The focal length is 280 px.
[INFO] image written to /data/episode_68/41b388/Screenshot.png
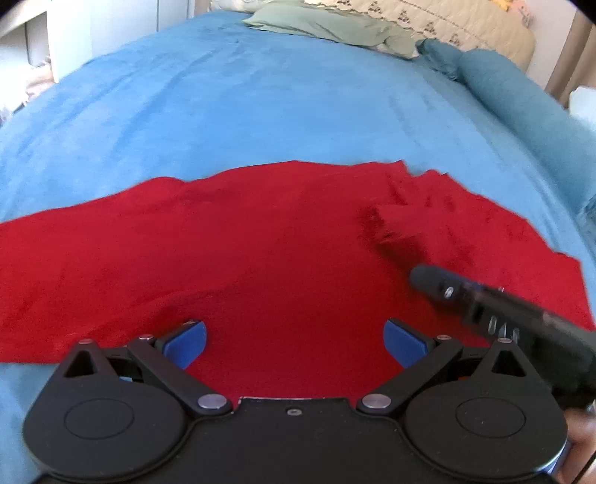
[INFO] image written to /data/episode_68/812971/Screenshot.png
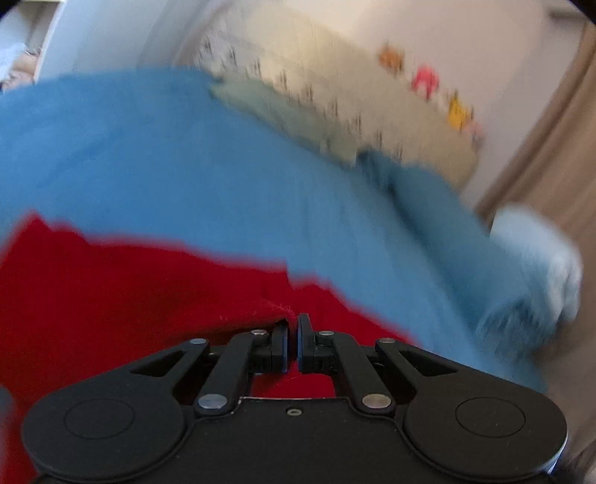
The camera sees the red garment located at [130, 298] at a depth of 19.4 centimeters.
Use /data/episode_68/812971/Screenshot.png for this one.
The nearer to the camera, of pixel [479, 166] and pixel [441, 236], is pixel [441, 236].
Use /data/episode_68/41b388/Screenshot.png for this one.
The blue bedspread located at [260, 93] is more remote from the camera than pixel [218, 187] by 13.2 centimeters.
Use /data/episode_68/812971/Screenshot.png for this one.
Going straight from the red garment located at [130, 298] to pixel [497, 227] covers 96.9 centimeters.
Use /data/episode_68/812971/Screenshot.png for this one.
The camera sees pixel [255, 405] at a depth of 5.9 centimeters.
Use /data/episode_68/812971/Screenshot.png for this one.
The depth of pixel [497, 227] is 73.7 centimeters.
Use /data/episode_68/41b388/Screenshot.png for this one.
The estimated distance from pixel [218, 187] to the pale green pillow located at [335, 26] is 94.3 centimeters.
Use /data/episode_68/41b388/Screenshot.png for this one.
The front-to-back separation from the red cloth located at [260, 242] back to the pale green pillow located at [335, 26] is 54.4 centimeters.
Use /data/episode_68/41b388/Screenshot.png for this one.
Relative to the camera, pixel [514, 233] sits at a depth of 27.0 centimeters.
